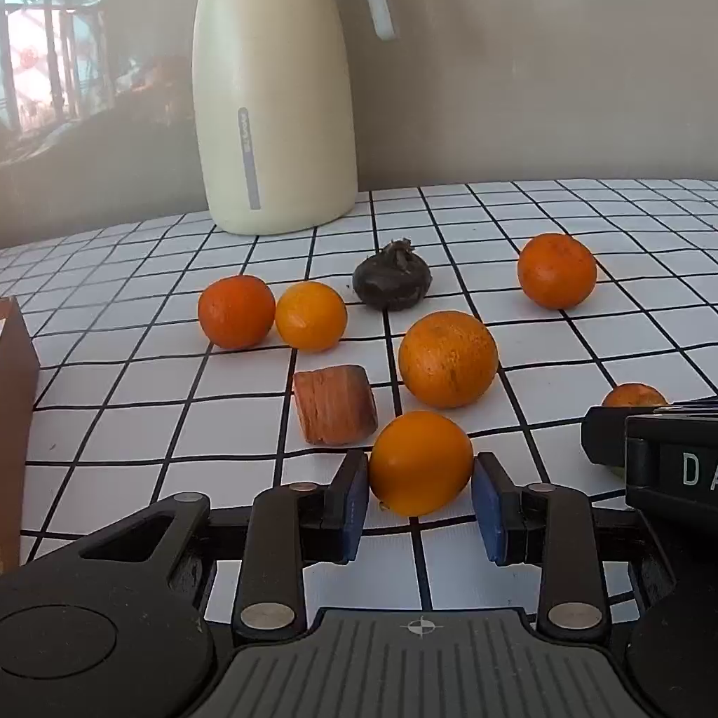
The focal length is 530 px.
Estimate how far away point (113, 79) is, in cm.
43.8
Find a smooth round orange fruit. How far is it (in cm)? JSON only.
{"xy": [420, 466], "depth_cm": 14.6}
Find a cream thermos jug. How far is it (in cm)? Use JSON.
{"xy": [272, 92], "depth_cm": 35.1}
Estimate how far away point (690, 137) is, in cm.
53.5
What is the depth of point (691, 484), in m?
0.084
